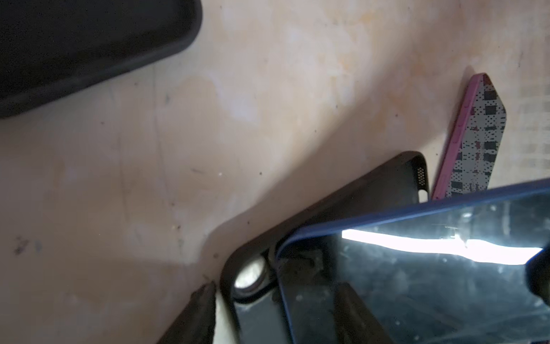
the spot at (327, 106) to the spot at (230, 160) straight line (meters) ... 0.06
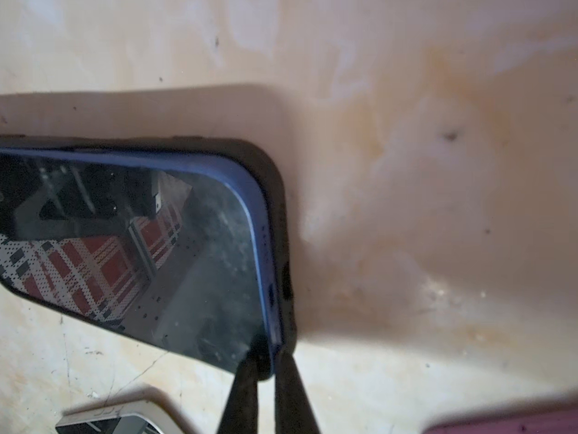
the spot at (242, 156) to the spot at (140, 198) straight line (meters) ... 0.03
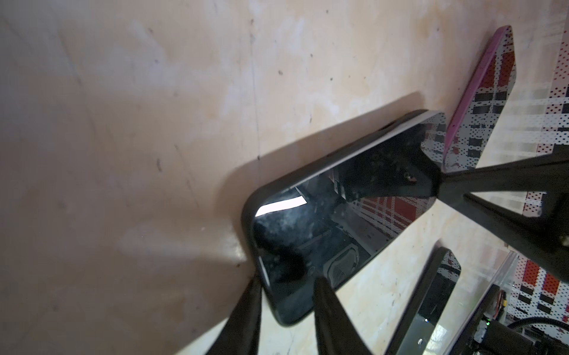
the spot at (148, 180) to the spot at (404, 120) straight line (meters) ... 0.13
